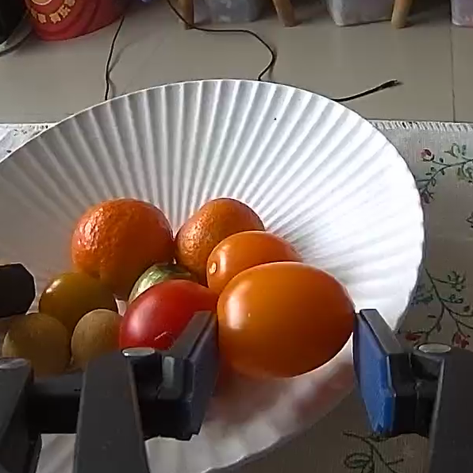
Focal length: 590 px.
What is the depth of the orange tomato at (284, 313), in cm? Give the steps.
Real span ≈ 2.9 cm
Edges: (283, 262), (287, 377)
Span in pixels = √((287 - 283)² + (377 - 262)²) = 115 px
Distance from the camera = focal length × real span / span in pixels = 590 × 2.9 / 115 = 14.9 cm
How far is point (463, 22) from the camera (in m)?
1.082
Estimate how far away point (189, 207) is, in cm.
27.1
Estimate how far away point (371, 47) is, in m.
1.068
